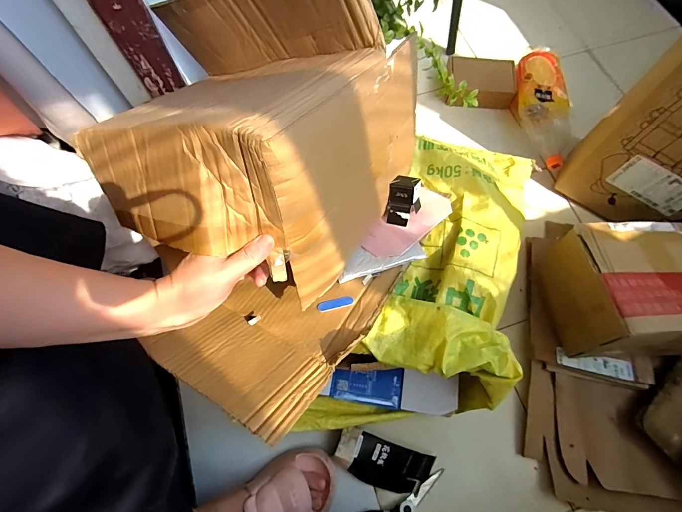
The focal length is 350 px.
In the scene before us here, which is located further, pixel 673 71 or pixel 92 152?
pixel 673 71

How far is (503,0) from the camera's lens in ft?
3.34

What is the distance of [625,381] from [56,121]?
1.08 meters

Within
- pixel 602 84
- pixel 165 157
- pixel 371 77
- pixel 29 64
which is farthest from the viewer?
pixel 602 84

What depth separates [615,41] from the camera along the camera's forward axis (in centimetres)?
94.9

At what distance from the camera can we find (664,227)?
22.87 inches

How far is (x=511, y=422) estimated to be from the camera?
0.61 m

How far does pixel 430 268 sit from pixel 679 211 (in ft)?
1.67

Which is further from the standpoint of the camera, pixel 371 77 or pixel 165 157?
pixel 371 77

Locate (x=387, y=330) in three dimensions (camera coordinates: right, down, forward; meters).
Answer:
(0.064, 0.103, 0.480)

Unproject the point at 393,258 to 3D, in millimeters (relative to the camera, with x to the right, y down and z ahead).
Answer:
(73, 3, 484)

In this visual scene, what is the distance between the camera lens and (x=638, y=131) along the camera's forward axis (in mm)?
597

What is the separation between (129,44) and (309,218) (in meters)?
0.37

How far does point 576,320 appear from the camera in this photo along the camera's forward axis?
0.57m

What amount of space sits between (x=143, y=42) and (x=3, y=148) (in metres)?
0.46

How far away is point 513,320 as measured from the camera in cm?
69.2

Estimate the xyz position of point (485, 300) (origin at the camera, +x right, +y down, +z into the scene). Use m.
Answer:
(0.209, 0.065, 0.502)

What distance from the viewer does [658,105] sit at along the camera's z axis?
0.56m

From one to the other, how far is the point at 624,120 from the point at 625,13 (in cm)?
65.5

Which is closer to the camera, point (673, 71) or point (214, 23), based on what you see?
point (214, 23)

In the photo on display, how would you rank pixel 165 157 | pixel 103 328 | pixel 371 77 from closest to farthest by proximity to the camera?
pixel 103 328 < pixel 165 157 < pixel 371 77

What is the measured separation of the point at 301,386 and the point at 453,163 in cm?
45.7

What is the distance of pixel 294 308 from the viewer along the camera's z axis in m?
0.47
